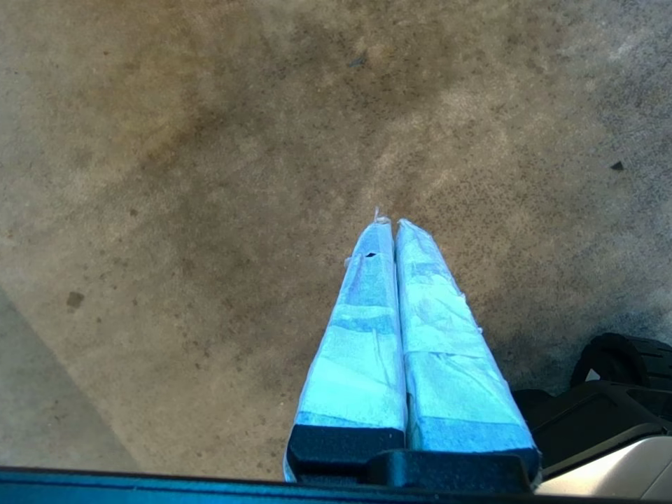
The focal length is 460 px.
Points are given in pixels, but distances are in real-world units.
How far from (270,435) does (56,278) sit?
32.9cm

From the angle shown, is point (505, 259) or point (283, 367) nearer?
point (505, 259)

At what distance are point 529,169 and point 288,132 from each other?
275mm

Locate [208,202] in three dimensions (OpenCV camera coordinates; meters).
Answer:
(-0.147, -0.057, 0.533)

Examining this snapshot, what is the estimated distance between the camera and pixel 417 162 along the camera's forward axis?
516 millimetres

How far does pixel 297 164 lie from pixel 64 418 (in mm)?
455

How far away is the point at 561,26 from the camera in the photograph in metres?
0.479

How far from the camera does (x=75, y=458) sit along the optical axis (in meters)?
0.619

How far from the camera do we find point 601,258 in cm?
53.2

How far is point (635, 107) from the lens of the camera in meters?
0.494

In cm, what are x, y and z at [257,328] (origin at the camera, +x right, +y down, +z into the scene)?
(-9.6, 9.4, 56.6)

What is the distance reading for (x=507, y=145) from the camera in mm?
508

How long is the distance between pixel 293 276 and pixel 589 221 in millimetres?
352

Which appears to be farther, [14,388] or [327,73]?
[14,388]

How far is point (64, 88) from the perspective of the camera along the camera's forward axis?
0.511 m

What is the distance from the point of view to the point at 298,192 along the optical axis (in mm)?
528

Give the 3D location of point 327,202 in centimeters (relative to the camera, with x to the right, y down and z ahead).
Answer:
(-0.9, -5.7, 52.9)

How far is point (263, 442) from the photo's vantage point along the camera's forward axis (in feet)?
1.976

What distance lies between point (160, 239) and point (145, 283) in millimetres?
58

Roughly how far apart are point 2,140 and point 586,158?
0.659 meters

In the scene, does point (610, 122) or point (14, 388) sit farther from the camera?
point (14, 388)
